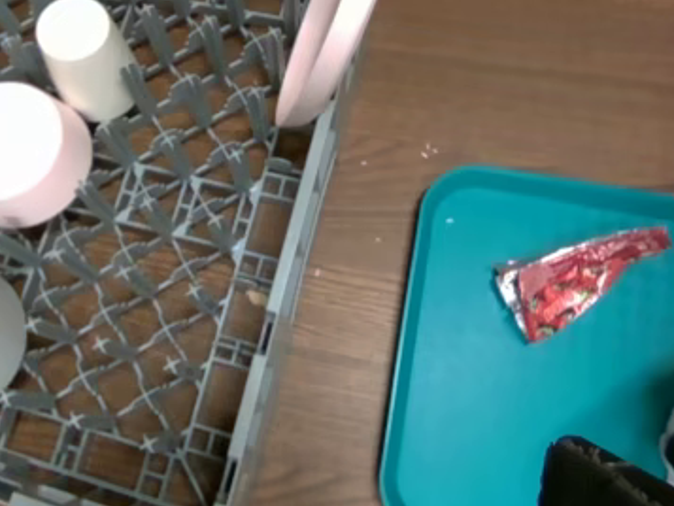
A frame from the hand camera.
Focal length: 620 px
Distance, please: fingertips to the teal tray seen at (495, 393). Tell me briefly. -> The fingertips are 43.6 cm from the teal tray.
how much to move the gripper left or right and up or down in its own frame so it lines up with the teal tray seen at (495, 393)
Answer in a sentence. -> It's 19.1 cm to the right and 24.4 cm down in the gripper's frame.
